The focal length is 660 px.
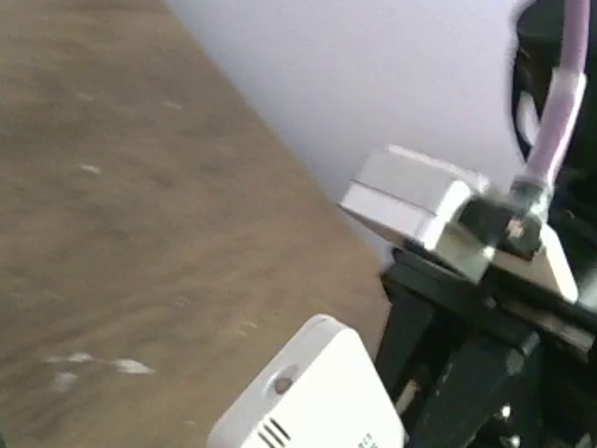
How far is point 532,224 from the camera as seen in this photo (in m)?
0.191

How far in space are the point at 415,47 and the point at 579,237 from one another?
0.531 m

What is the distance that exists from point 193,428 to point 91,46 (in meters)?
0.371

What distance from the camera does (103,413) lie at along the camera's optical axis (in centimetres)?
35.9

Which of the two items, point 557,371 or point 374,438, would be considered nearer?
point 374,438

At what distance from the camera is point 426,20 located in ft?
2.402

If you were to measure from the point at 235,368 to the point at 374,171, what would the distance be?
285 millimetres

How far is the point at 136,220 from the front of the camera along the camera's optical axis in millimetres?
488

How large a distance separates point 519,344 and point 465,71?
56.4 cm

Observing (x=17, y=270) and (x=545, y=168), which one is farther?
(x=17, y=270)

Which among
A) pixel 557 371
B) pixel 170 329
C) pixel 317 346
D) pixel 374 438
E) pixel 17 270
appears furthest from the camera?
pixel 170 329

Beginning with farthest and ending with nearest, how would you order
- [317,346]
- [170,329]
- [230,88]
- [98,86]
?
1. [230,88]
2. [98,86]
3. [170,329]
4. [317,346]

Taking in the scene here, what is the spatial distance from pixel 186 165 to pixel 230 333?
0.176 m

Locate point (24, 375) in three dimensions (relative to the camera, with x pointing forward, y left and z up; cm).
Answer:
(34.1, 14.1, -7.8)

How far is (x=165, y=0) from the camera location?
0.844 meters

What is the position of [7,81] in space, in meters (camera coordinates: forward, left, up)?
(0.481, 0.213, 0.105)

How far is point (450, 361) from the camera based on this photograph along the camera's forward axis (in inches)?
8.89

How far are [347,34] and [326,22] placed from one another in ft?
0.100

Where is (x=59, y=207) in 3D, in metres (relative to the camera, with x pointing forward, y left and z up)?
(0.438, 0.159, 0.011)

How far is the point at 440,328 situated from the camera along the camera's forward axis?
9.62 inches

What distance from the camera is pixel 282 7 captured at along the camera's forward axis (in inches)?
31.03

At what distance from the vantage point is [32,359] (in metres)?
0.350

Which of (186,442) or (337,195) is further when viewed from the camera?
(337,195)
